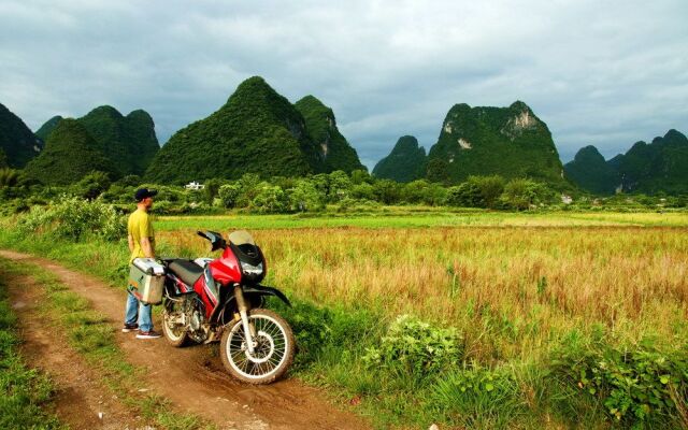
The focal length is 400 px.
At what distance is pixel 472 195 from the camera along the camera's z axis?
75.5 metres

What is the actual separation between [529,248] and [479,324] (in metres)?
9.25

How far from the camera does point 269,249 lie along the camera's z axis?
1270 cm

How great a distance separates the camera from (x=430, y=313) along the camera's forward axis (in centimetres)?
530

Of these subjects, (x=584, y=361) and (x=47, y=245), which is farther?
(x=47, y=245)

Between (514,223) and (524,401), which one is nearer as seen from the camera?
(524,401)

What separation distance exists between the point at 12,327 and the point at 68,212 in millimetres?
11355

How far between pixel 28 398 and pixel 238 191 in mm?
57623

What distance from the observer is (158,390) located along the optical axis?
3.90 m

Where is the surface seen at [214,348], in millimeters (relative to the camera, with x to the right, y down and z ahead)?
(-1629, 1683, 5043)

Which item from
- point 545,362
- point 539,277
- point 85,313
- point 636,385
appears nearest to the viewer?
point 636,385

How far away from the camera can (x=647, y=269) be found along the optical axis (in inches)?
313

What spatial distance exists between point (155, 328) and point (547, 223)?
33657 millimetres

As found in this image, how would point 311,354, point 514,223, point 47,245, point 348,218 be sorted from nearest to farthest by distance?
point 311,354 < point 47,245 < point 514,223 < point 348,218

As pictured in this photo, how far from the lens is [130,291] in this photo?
5574mm

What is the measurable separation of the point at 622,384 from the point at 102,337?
19.0ft

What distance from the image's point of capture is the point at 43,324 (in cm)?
592

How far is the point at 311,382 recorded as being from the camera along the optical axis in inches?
162

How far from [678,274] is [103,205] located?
17939 mm

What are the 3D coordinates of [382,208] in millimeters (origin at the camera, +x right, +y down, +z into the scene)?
(5376, -984, 56500)

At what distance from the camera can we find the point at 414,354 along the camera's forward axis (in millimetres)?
4094

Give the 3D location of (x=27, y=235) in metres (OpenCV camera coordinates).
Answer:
(-12.58, 0.83, 15.94)

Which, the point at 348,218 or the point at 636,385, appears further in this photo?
the point at 348,218
